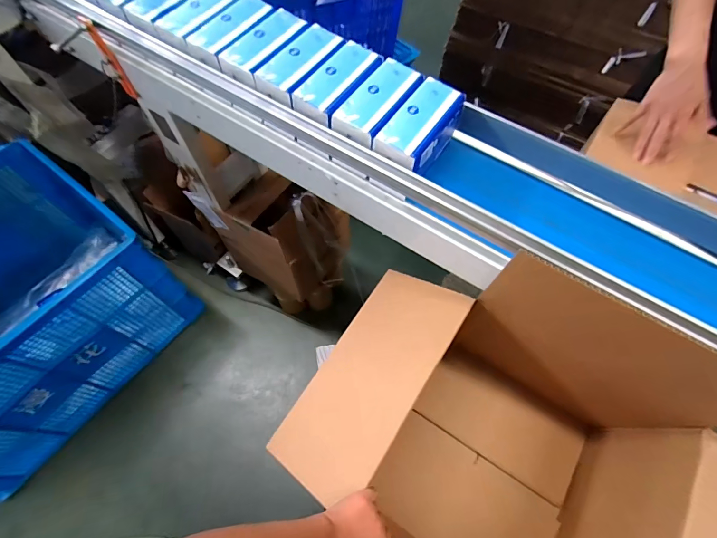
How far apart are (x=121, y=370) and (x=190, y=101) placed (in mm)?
947

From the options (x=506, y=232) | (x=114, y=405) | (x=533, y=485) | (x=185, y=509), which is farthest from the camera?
(x=114, y=405)

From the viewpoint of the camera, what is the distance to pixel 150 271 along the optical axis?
3.506 feet

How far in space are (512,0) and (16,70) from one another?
4.183 ft

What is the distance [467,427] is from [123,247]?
0.924 meters

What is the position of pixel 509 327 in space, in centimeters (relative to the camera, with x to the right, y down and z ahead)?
(24.1, 9.3, 59.6)

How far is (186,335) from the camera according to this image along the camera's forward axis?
1.327 m

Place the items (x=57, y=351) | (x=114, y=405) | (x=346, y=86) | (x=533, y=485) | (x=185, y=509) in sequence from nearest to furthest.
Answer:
1. (x=346, y=86)
2. (x=533, y=485)
3. (x=57, y=351)
4. (x=185, y=509)
5. (x=114, y=405)

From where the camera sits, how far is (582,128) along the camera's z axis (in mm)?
1298

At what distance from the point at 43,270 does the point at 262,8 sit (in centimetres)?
149.9

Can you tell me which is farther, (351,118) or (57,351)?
(57,351)

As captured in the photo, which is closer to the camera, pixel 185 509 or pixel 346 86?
pixel 346 86

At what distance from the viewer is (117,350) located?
113.9 cm

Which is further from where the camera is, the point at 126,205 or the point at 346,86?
the point at 126,205

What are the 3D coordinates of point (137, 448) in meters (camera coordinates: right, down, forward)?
(-0.715, 0.580, 1.204)

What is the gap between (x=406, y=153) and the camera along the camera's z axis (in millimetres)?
459

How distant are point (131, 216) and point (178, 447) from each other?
760 millimetres

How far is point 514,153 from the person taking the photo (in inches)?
21.85

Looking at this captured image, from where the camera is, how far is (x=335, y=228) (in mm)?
1028

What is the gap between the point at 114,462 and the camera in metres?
1.180

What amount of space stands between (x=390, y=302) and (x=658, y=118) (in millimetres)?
586

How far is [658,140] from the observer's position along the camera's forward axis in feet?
2.230

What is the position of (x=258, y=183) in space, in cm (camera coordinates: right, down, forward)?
(-30.8, -26.3, 114.3)
